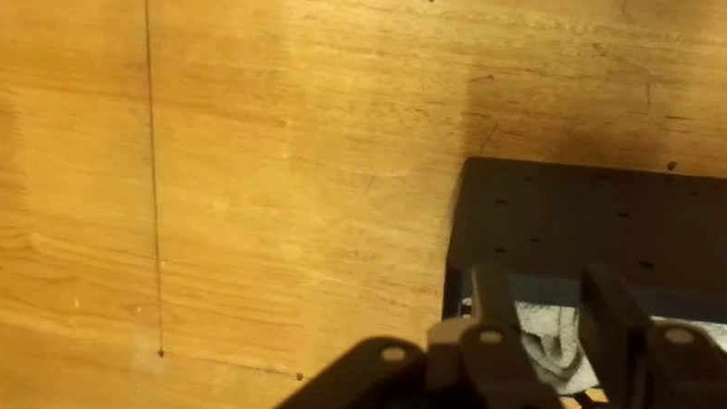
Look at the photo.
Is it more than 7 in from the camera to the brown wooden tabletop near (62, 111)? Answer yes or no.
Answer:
yes
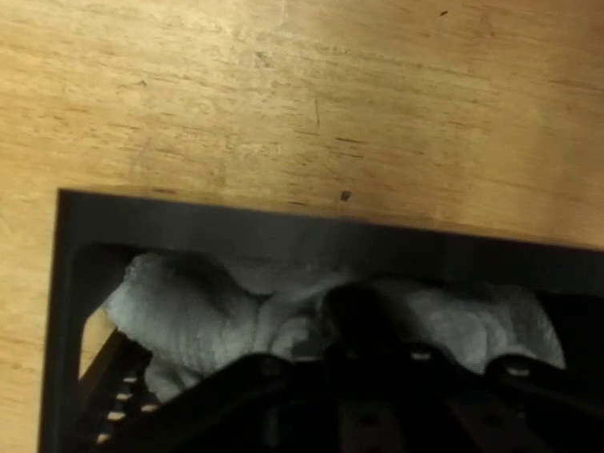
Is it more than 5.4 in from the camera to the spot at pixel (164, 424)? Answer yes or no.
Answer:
no
